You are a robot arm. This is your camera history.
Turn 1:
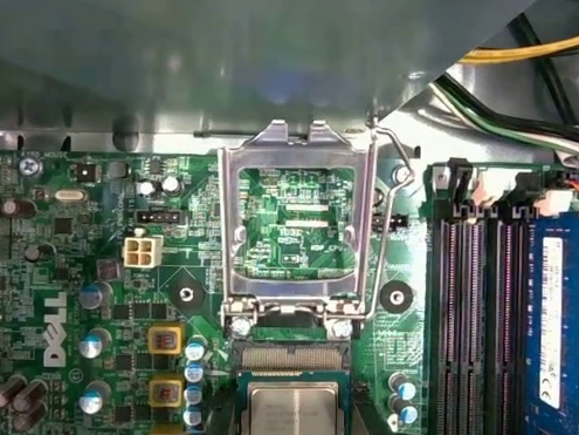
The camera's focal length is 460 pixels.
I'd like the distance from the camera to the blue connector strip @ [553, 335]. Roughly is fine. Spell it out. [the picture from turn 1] Fifteen centimetres.
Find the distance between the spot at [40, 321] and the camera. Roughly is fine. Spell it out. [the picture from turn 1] Sixteen centimetres.
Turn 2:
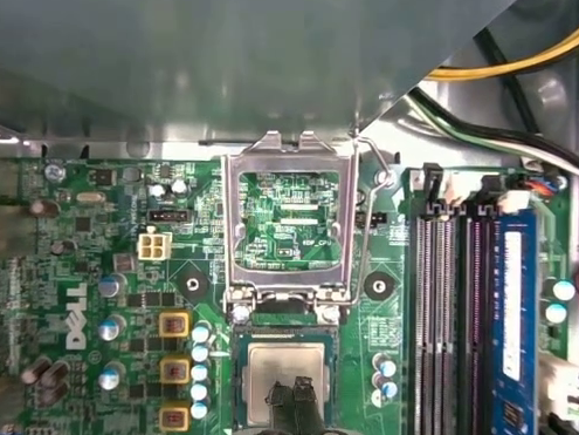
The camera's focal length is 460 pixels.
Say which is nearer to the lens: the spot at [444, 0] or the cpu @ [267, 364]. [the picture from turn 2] The spot at [444, 0].
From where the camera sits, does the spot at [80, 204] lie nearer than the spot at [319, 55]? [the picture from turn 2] No.
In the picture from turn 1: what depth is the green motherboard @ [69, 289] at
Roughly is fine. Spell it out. Sixteen centimetres.
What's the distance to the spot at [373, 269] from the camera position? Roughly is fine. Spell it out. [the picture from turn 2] Nineteen centimetres.
